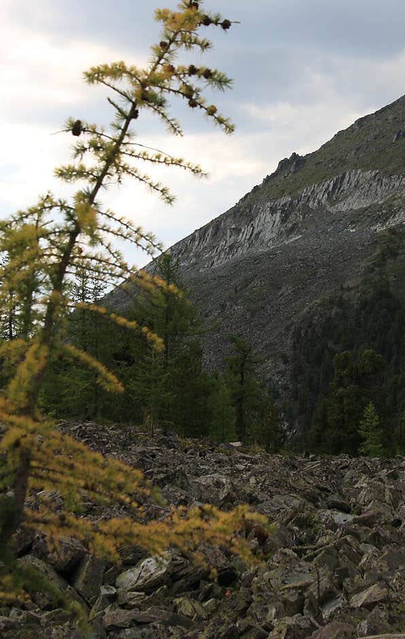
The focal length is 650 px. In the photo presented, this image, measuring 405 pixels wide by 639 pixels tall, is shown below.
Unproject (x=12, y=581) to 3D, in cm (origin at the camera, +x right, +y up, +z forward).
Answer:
(-150, -208, 534)

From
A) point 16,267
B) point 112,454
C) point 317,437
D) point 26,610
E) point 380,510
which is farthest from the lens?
point 317,437

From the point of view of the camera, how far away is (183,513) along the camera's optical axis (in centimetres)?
609

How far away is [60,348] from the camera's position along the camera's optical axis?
18.8ft

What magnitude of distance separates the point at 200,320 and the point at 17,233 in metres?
34.6

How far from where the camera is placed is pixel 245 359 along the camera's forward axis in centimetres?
4775

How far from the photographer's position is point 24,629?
8.28 m

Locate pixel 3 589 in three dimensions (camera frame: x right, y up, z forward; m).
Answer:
(-1.69, -2.31, 5.76)

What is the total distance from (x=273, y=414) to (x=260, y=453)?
23325mm

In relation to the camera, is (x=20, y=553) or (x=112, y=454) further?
(x=112, y=454)

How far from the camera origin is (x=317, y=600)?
9406 millimetres

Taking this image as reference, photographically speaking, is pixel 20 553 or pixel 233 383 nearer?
pixel 20 553

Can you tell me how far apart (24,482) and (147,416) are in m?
28.2

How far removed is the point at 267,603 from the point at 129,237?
628 centimetres

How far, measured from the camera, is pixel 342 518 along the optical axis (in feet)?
51.4

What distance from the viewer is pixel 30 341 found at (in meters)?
5.83

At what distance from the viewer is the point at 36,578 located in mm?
5522

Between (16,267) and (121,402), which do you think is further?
(121,402)

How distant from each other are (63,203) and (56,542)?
10.0 ft

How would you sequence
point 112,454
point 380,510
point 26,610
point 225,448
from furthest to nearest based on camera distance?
point 225,448, point 112,454, point 380,510, point 26,610

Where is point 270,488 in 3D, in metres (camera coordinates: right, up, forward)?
(1.81, -4.52, 17.52)

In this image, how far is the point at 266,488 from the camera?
17.5m

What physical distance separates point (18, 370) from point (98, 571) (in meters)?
6.53
